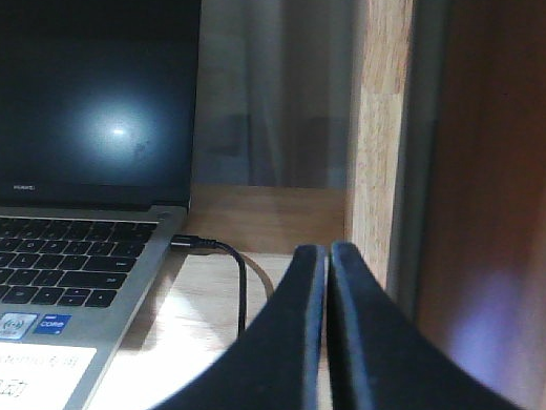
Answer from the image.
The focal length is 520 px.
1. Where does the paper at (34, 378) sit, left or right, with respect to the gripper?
left
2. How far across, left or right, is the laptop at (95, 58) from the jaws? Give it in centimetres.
left 20.9 cm
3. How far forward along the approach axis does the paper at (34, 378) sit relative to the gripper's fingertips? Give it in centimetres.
14.8 cm
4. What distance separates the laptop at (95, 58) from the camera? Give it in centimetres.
49.2 cm
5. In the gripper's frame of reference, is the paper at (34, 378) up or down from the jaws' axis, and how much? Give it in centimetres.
down 17.2 cm
